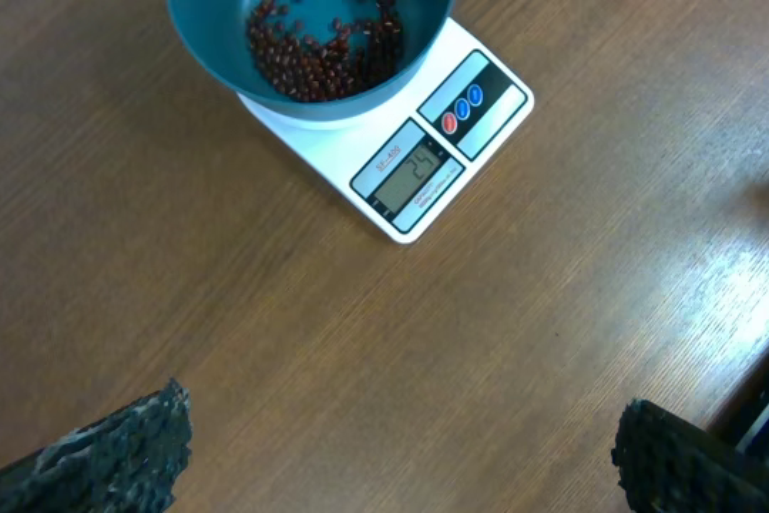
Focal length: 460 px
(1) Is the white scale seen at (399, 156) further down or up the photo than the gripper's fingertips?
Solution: up
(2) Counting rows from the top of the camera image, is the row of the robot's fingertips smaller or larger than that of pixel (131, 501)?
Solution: smaller
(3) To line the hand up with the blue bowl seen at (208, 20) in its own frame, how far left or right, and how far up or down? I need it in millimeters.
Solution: left: 128mm, then up: 79mm
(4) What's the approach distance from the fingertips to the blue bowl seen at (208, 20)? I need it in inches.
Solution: 10.0in
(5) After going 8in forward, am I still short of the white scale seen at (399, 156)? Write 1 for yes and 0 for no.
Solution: 1
